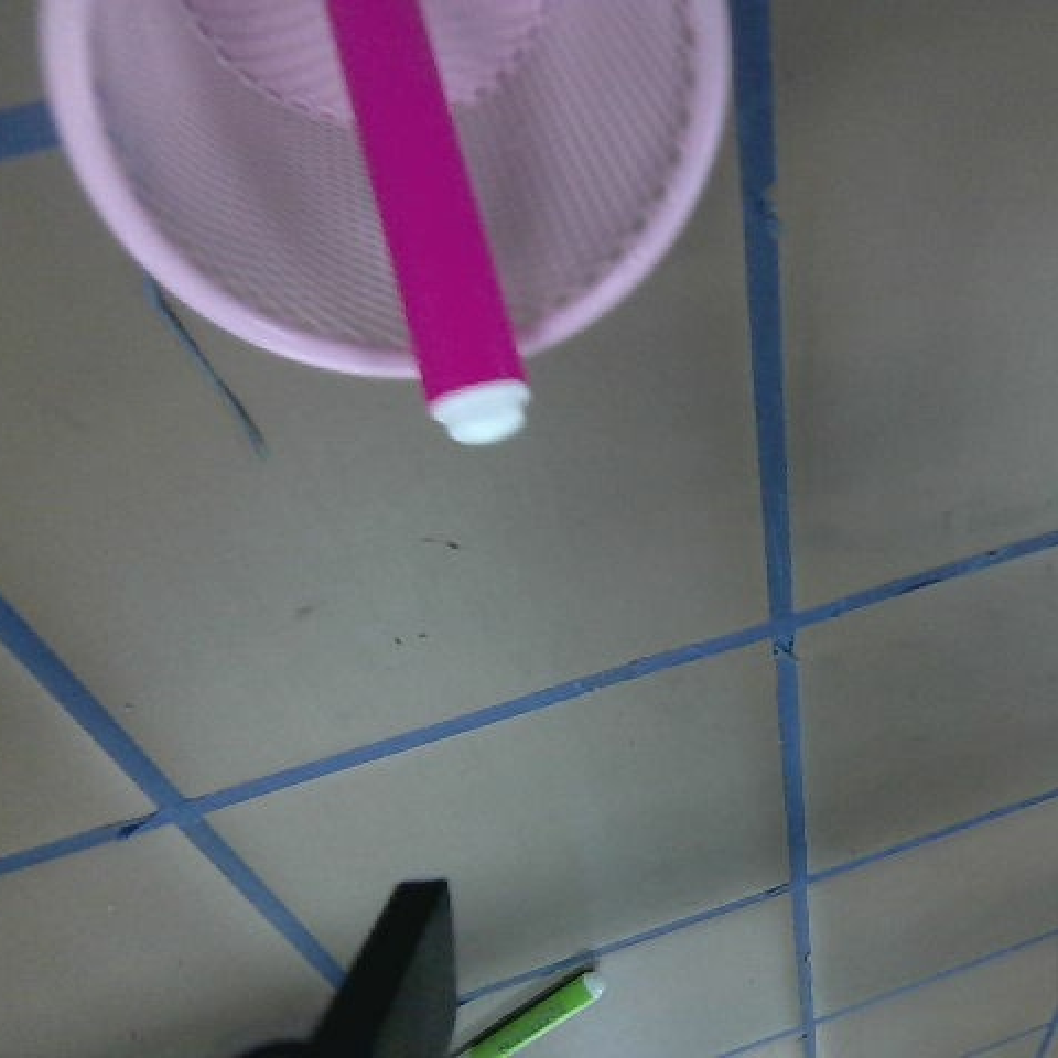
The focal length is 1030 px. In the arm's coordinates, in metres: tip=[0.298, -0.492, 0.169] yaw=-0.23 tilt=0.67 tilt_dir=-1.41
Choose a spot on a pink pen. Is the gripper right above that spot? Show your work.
Pink pen: pixel (444, 270)
Going straight down, the gripper lands at: (528, 339)
Offset right in the image ≈ -0.026 m
Offset up in the image ≈ 0.081 m
Image right, in the arm's axes = (cos(yaw), sin(yaw)) = (cos(-0.23), sin(-0.23)) = (0.974, -0.228)
Image up, in the arm's axes = (-sin(yaw), cos(yaw)) = (0.228, 0.974)
Move = offset right · image right + offset up · image up = -0.026 · (0.974, -0.228) + 0.081 · (0.228, 0.974) = (-0.007, 0.085) m
Goal = tip + move = (0.298, -0.492) + (-0.007, 0.085) = (0.291, -0.407) m
Distance to move = √((-0.007)² + 0.085²) = 0.085 m
Lined up (within 0.02 m)? 0.085 ≥ 0.02, so no
